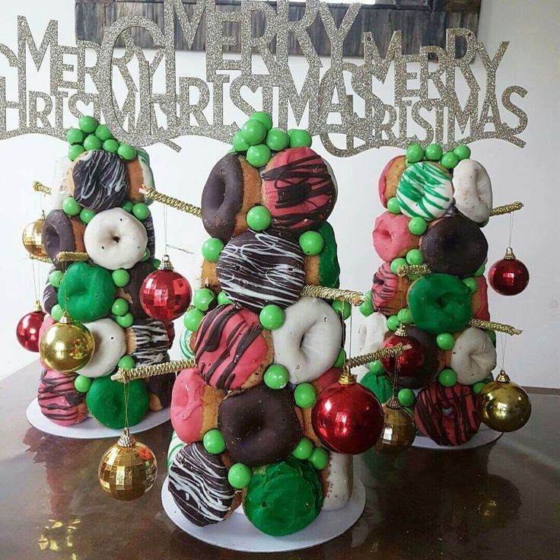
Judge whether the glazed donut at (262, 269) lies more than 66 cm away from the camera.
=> yep
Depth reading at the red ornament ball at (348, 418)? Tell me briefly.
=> Roughly 79 cm from the viewpoint.
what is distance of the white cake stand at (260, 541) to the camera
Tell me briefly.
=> Somewhere near 84 cm.
